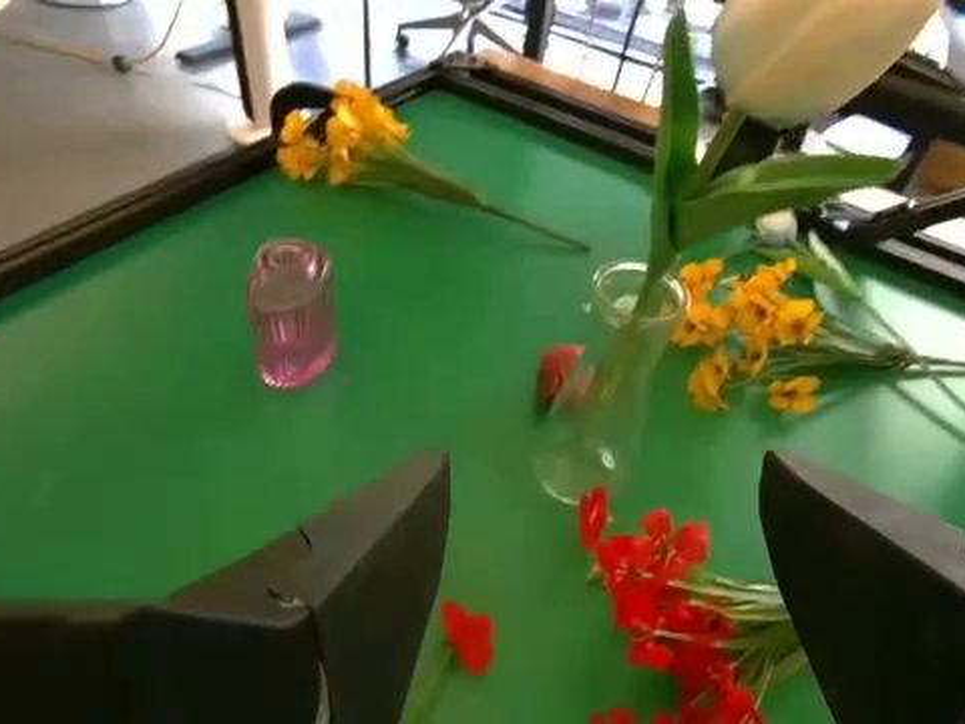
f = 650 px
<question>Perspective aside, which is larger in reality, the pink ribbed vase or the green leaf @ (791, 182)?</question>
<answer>The pink ribbed vase</answer>
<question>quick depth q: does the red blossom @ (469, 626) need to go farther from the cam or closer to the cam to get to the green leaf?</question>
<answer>Closer</answer>
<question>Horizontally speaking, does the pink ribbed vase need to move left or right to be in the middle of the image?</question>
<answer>Right</answer>
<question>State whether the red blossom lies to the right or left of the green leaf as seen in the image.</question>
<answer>Left</answer>
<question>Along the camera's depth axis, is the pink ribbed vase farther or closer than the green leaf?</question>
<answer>Farther</answer>
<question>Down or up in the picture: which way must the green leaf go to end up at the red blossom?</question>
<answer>Down</answer>
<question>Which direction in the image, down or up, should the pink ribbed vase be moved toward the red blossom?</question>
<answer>Down</answer>
